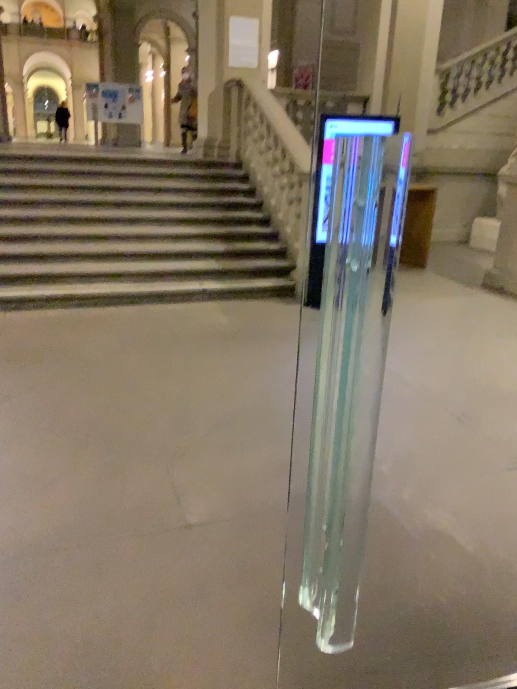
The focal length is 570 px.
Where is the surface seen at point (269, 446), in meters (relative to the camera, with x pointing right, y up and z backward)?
(0.06, -0.60, -3.10)

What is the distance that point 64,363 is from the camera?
4156 millimetres

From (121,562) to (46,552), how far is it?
0.30m

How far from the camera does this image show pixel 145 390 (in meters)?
3.76

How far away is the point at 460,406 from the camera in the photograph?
375 centimetres

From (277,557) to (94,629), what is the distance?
0.73 metres

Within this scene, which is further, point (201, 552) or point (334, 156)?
point (201, 552)

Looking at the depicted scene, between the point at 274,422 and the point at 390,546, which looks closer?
the point at 390,546

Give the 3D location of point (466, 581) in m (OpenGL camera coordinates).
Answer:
(0.79, -0.93, -2.17)

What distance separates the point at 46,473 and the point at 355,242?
2190mm

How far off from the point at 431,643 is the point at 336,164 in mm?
1602

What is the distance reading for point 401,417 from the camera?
362 centimetres

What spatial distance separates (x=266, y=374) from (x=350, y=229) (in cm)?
300

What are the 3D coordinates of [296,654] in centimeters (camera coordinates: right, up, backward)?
(12, -101, -183)

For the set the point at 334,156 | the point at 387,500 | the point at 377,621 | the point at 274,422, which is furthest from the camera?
the point at 274,422

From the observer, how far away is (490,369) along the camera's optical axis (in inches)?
173

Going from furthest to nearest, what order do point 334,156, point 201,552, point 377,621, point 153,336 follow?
1. point 153,336
2. point 201,552
3. point 377,621
4. point 334,156

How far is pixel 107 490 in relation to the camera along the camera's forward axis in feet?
8.68

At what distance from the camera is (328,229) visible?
118 centimetres

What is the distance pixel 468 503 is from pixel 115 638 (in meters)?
1.68

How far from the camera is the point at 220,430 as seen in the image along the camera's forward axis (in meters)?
3.27

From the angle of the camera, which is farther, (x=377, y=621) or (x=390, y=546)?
(x=390, y=546)

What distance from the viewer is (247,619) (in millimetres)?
1942
